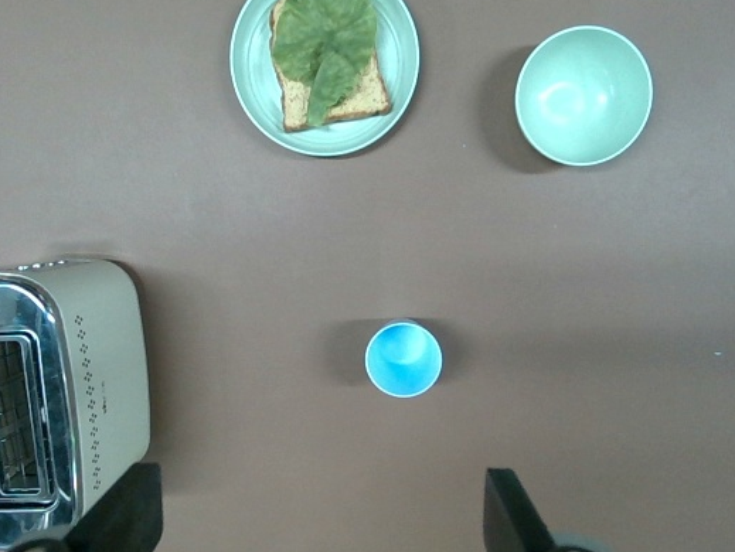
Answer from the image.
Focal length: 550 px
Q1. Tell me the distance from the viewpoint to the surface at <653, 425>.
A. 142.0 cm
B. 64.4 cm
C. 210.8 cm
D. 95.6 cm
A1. B

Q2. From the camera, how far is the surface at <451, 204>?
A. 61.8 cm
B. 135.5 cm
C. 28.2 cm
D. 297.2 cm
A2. A

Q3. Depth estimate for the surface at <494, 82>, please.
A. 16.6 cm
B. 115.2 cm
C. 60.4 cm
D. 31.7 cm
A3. C

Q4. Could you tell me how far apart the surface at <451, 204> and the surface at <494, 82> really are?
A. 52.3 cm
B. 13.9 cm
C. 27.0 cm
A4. B

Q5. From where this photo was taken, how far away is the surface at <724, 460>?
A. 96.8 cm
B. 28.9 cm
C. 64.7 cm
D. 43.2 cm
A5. C

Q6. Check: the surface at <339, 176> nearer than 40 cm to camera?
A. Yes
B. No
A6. B

